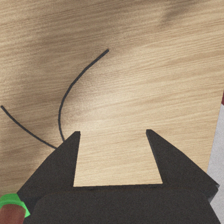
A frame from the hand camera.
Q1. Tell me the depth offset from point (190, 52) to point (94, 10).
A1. -3.7 cm

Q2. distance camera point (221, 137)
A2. 129.2 cm

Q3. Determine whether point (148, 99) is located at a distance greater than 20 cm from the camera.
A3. yep

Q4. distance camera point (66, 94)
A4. 27.1 cm

